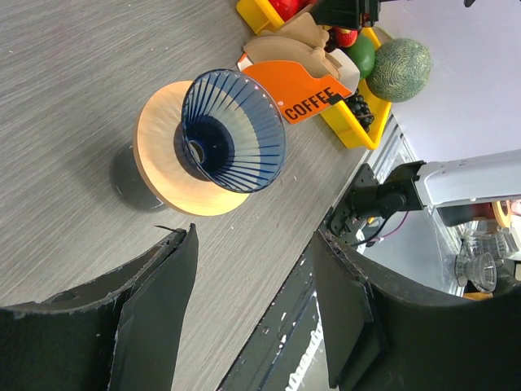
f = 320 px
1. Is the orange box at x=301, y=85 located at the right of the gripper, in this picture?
Yes
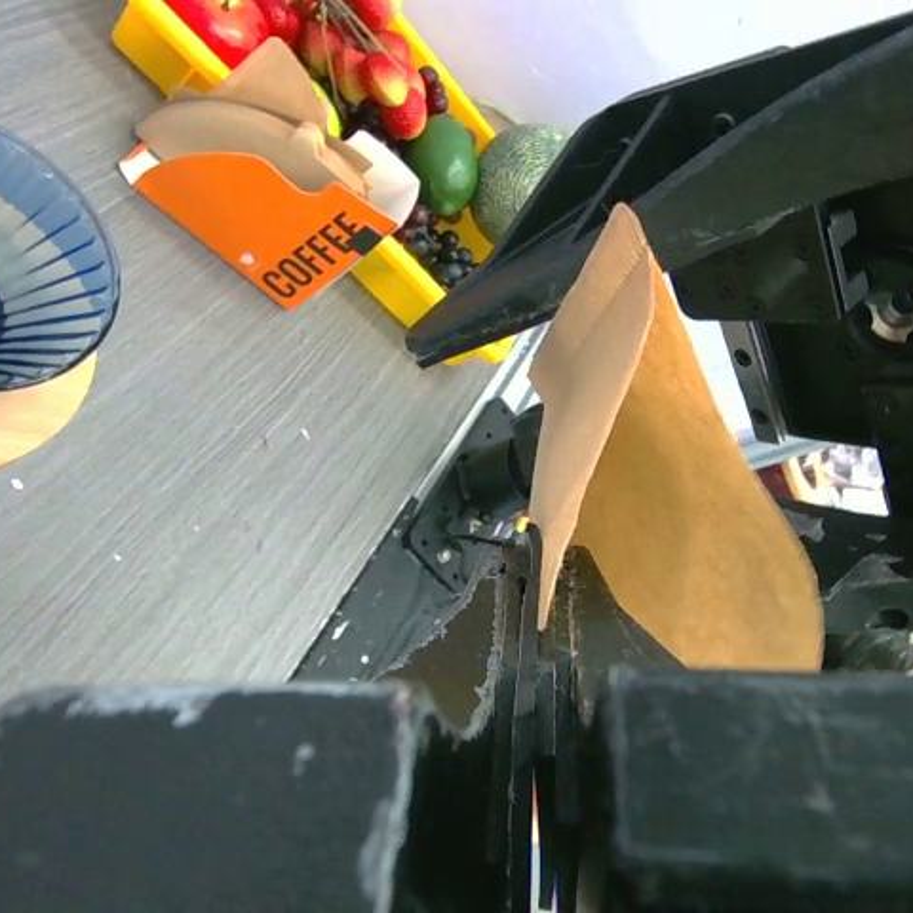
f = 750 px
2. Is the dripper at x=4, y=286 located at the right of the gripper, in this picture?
No
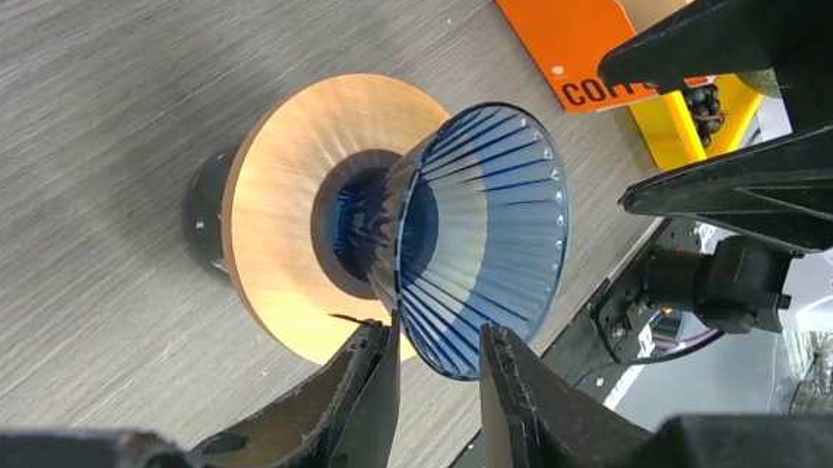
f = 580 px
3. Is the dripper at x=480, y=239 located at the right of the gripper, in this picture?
Yes
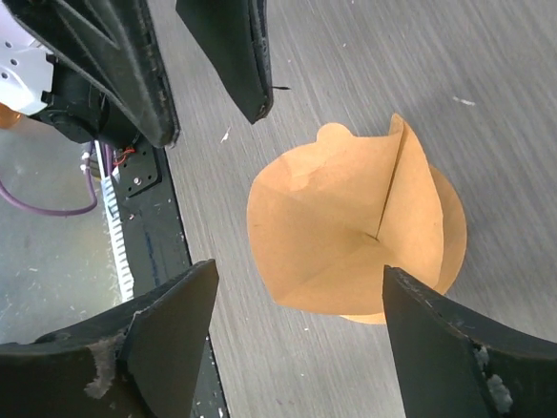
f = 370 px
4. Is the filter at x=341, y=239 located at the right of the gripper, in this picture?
Yes
